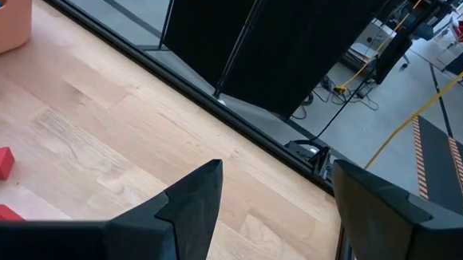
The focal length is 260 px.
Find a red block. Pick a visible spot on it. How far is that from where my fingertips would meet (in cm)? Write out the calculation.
Where the fingertips would meet: at (278, 168), depth: about 10.9 cm
Red block: at (4, 154), depth: about 27.3 cm
Forward = object depth - fingertip depth = 27.3 - 10.9 = 16.4 cm
Right of the fingertips: about -27.7 cm
Down from the fingertips: about 1.4 cm
Distance = sqrt(forward^2 + right^2 + down^2) = sqrt(16.4^2 + (-27.7)^2 + 1.4^2) = 32.2 cm
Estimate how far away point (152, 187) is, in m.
0.349
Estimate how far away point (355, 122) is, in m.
2.313
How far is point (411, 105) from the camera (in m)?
3.104
